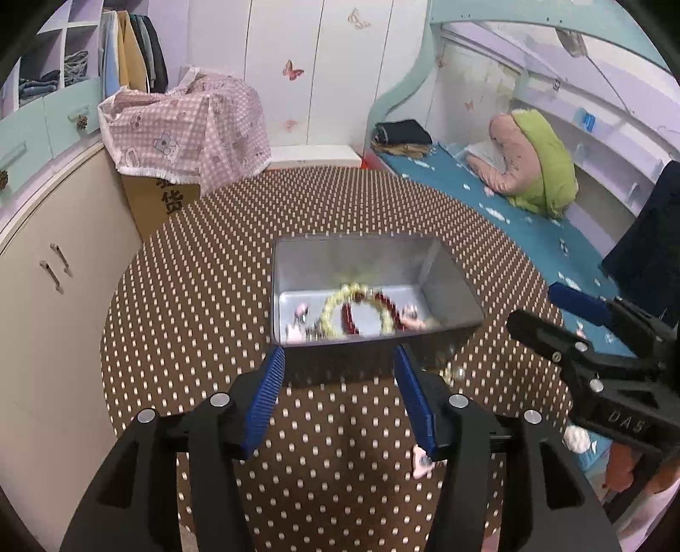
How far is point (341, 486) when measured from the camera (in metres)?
0.140

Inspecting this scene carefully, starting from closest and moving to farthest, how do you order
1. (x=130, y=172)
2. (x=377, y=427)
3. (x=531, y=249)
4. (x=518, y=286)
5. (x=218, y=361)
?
(x=377, y=427) < (x=218, y=361) < (x=518, y=286) < (x=130, y=172) < (x=531, y=249)

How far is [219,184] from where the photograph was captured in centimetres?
80.6

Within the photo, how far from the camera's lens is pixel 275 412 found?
0.571ft

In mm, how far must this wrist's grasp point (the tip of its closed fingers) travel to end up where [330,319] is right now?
99

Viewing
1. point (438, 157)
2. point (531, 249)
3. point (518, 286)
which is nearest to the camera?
point (518, 286)

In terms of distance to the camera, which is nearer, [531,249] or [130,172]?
[130,172]

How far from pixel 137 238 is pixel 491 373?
1308 millimetres

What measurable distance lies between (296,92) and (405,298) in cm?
155.9

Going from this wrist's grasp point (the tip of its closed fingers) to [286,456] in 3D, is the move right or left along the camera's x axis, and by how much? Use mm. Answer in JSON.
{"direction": "left", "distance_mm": 38}

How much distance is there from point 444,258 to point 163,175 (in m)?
0.954

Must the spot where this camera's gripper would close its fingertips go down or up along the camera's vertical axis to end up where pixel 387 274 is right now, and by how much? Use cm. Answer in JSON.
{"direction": "up", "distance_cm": 4.4}

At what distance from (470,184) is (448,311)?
1347 mm

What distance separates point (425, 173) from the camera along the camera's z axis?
124.9 centimetres

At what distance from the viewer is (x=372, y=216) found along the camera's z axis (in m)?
0.363

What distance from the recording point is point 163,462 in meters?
0.049

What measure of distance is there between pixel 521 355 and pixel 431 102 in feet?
5.951

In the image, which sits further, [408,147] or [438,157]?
[438,157]

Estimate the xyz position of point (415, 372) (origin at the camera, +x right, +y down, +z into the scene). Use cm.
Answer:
(2.8, 3.4, 9.4)

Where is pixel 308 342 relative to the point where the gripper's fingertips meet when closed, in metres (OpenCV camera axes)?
(-0.018, -0.002, 0.013)

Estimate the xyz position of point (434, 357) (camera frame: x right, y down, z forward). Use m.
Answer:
(0.072, 0.056, 0.190)

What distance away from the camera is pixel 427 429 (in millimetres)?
66

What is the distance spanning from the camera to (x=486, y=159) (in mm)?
1296

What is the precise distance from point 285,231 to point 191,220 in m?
0.147

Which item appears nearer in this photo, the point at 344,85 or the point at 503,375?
the point at 503,375

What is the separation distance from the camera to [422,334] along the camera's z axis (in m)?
0.157

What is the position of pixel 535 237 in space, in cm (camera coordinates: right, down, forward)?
(91.8, -22.2, 98.3)
